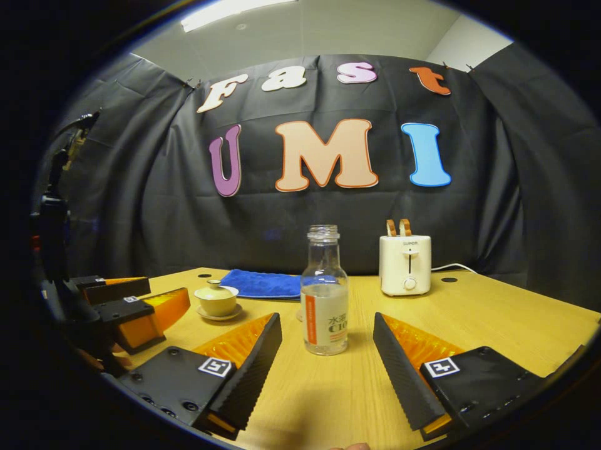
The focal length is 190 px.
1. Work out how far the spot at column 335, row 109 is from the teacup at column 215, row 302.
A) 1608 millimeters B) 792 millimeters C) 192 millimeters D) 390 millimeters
B
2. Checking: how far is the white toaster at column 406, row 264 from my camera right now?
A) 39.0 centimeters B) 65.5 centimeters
A
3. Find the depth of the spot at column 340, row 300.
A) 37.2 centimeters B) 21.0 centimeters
B
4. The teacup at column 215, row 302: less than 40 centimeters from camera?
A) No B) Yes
B
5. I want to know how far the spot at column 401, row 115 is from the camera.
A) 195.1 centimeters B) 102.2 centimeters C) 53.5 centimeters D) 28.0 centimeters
C
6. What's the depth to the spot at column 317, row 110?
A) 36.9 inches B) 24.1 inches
B
